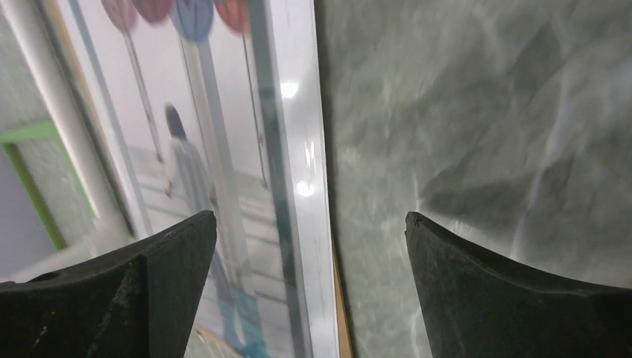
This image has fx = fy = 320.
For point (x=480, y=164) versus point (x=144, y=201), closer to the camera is point (x=480, y=164).
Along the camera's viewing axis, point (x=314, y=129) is 0.175 meters out.
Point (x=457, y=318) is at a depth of 0.091 meters.
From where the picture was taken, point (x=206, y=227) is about 0.138 meters away.
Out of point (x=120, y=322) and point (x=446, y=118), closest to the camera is point (x=120, y=322).
